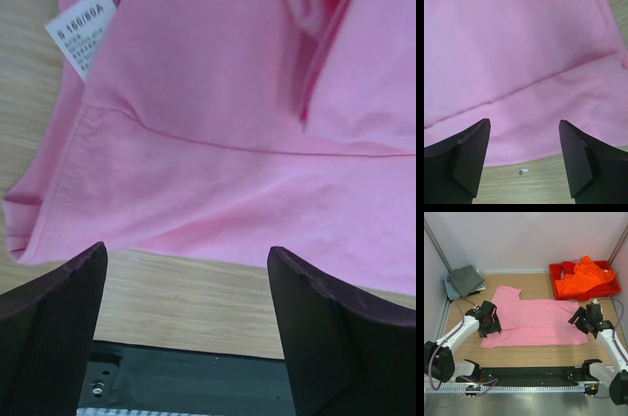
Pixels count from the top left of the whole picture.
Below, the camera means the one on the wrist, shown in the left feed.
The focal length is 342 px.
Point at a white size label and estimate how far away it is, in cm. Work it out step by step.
Position in the image: (81, 36)
Edges: (63, 53), (111, 18)
Apparent span = √((111 − 63)² + (53 − 18)²) = 59 px
Physical span ≈ 2.7 cm
Distance from the camera = focal length × physical span / apparent span = 342 × 2.7 / 59 = 15.7 cm
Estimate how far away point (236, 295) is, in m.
0.265
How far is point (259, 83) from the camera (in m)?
0.171
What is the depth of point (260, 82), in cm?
17.1
